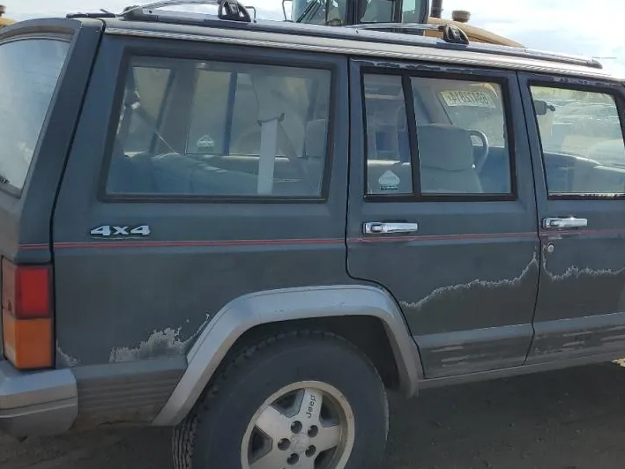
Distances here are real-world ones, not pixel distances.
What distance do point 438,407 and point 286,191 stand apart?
2.02m

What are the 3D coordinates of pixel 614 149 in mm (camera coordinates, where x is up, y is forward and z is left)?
(399, 3955, -1421)

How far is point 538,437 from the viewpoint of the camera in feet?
14.0

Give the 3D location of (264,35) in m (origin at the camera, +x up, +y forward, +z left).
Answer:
(0.73, 3.16, 0.17)

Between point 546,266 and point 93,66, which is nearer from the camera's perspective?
point 93,66

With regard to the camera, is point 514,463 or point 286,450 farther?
point 514,463

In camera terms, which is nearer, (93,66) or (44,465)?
(93,66)

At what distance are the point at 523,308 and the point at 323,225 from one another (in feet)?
3.44

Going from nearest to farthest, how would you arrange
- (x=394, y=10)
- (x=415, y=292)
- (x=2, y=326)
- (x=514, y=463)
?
1. (x=2, y=326)
2. (x=415, y=292)
3. (x=514, y=463)
4. (x=394, y=10)

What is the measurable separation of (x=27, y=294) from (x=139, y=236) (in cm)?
39

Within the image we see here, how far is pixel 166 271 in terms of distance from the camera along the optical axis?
2.85 meters

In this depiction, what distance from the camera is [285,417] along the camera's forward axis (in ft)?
10.4

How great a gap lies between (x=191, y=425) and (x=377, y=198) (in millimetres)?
1100

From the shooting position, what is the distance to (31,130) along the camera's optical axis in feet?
9.77

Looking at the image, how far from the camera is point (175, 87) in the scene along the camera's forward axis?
9.85 feet

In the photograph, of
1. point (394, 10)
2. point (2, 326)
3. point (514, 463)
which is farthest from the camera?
point (394, 10)

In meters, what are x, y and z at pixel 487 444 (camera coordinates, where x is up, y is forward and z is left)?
(-1.05, 4.17, -0.88)

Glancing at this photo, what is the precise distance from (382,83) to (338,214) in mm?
587

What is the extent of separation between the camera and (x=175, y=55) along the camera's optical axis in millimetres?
2979

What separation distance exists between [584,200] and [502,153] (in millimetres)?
470

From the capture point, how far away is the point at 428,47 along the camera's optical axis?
361 centimetres

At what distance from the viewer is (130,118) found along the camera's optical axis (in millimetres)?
2891

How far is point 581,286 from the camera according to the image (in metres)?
3.75
